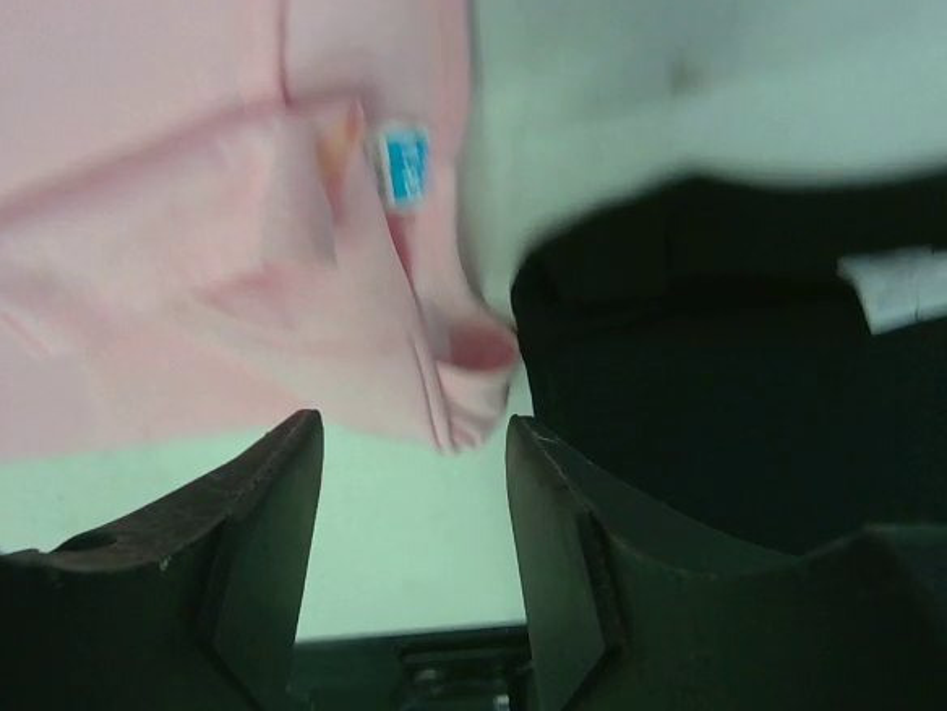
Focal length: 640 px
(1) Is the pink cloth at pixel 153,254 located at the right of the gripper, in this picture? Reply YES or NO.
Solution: NO.
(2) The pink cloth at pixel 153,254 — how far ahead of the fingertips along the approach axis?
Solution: Around 9.2 cm.
